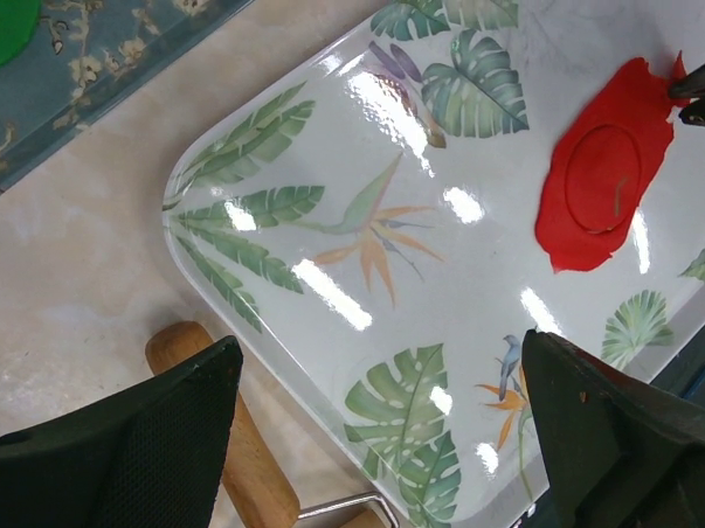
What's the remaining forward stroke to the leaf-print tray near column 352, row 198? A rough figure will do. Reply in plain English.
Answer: The leaf-print tray near column 352, row 198: 0.12 m.
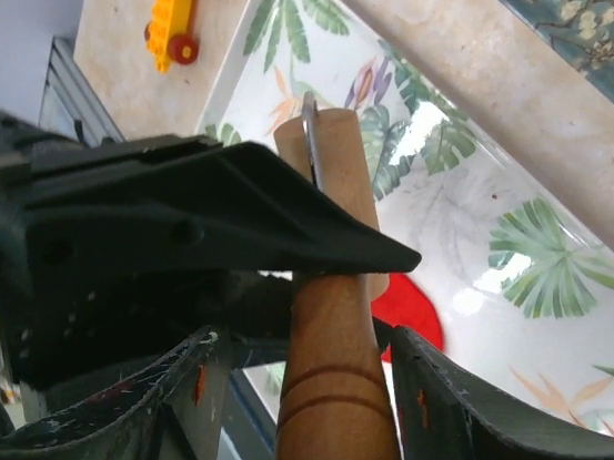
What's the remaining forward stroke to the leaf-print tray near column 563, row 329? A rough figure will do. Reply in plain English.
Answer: The leaf-print tray near column 563, row 329: 0.07 m.
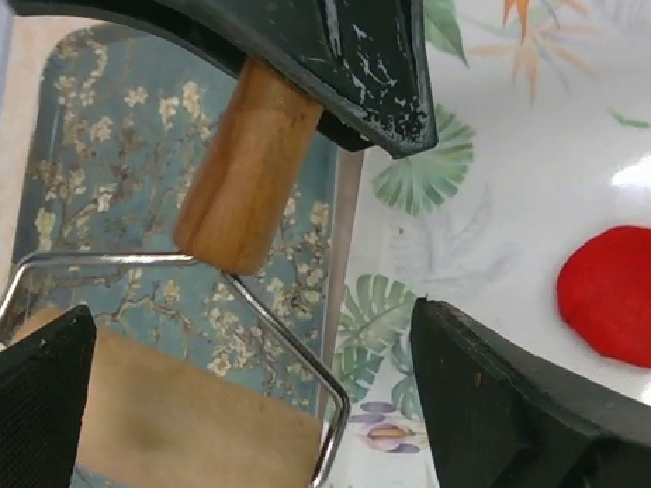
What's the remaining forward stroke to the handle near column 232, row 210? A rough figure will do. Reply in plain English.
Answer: The handle near column 232, row 210: 0.03 m.
